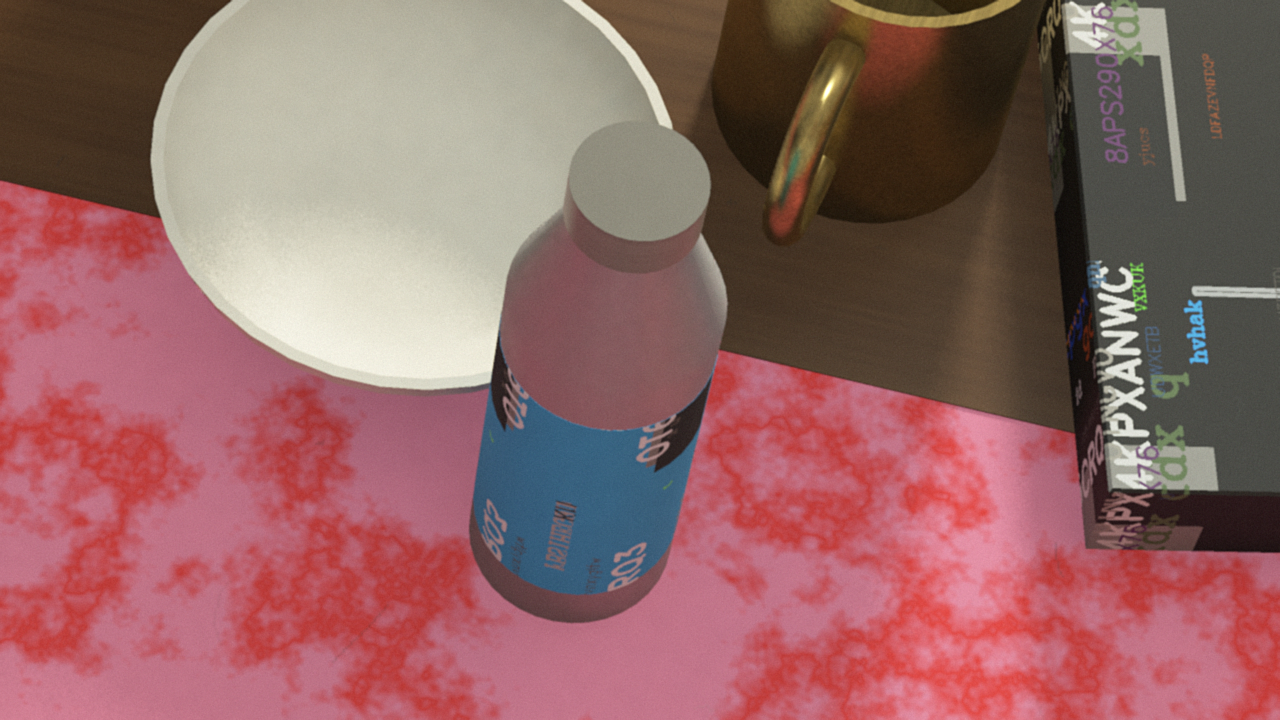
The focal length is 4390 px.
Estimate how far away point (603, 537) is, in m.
1.007
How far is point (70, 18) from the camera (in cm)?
111.6
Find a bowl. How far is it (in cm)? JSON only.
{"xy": [380, 171], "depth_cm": 109.7}
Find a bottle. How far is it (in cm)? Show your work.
Location: (600, 381)
Edges: (496, 347), (707, 395)
Size in the image = √((707 − 496)² + (395 − 347)²) = 216 px
True size ≈ 4.8 cm
Depth = focal length × true size ÷ size in the image = 4390 × 4.8 ÷ 216 = 97.6 cm
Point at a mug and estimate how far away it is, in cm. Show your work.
Location: (866, 102)
Edges: (718, 123), (1005, 123)
Size in the image = 1005 − 718 = 287 px
True size ≈ 7.3 cm
Depth = focal length × true size ÷ size in the image = 4390 × 7.3 ÷ 287 = 111.7 cm
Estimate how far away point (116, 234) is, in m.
1.085
